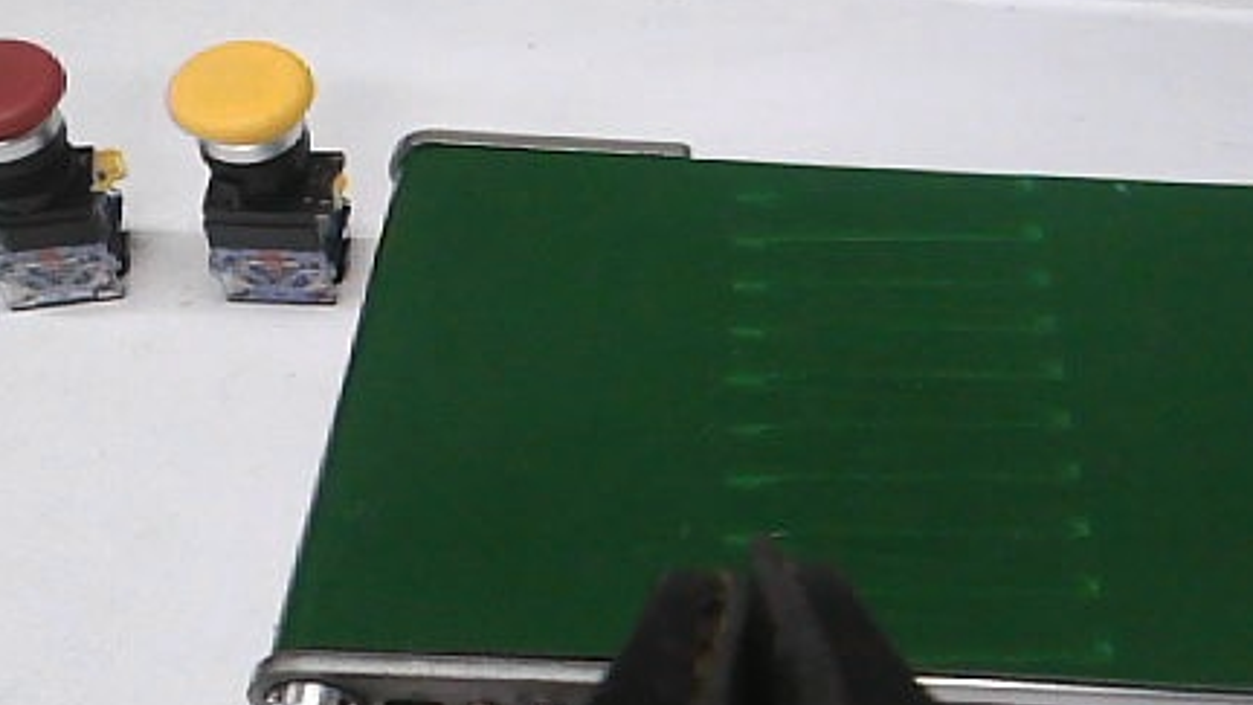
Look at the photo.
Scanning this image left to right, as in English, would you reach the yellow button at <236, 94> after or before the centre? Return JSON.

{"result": "before"}

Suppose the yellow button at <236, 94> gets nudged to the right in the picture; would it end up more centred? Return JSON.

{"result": "yes"}

